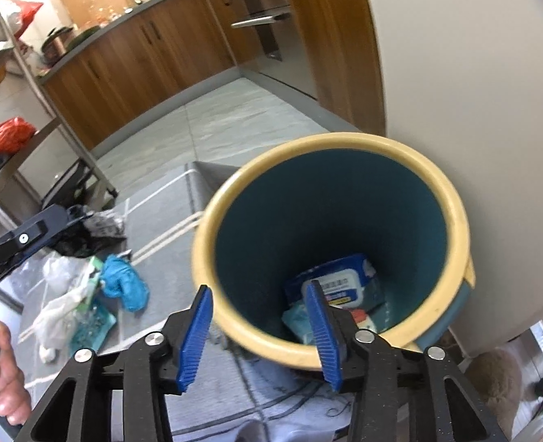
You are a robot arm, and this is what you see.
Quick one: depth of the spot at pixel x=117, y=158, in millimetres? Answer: 1302 mm.
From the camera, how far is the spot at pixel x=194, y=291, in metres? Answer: 0.242 m.
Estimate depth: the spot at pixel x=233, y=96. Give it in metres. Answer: 1.295 m.
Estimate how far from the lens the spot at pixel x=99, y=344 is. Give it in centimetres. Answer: 22.2 cm.
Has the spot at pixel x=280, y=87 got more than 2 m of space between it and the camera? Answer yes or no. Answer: No.
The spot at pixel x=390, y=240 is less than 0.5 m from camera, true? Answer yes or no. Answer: Yes.
